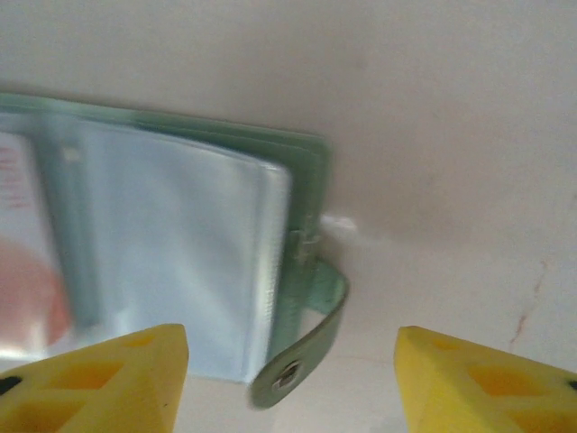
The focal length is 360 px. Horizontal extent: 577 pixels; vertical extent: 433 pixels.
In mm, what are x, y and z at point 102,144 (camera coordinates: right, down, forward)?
(-57, -22, 108)

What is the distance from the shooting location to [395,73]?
0.313ft

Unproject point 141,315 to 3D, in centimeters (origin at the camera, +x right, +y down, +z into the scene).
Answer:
(-5.4, 3.6, 13.0)

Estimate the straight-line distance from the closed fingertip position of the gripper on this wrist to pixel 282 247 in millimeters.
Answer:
34

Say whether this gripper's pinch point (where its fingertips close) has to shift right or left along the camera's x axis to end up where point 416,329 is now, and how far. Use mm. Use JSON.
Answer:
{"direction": "right", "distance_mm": 30}

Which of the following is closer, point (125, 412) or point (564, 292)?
point (125, 412)

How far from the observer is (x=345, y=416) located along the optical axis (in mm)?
157

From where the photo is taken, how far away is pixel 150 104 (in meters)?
0.103

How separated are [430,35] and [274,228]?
0.069m

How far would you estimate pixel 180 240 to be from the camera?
11.6cm

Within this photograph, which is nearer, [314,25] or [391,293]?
[314,25]

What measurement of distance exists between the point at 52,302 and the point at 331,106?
0.391 feet

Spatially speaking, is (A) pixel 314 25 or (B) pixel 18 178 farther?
(B) pixel 18 178

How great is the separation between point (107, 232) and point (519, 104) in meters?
0.133

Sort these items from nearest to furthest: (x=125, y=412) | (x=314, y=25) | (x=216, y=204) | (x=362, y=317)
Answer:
(x=125, y=412)
(x=314, y=25)
(x=216, y=204)
(x=362, y=317)

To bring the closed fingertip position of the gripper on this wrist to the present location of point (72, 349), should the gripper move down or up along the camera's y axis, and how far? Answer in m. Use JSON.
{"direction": "down", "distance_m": 0.019}

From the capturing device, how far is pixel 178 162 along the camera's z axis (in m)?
0.108

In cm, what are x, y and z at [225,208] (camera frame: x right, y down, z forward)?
(-1.9, -0.2, 11.2)

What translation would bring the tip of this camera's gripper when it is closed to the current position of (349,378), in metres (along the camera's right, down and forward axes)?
(0.025, 0.034, 0.053)

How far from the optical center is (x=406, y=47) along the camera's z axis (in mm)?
92

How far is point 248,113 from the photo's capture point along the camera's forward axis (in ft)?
0.336

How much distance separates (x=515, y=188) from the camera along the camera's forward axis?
0.107 meters

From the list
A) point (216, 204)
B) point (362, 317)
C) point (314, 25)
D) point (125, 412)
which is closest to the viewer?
point (125, 412)

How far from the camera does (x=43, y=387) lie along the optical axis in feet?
0.202

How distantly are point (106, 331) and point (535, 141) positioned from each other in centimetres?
15.9

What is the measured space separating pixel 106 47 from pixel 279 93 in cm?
4.9

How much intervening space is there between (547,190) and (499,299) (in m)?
0.042
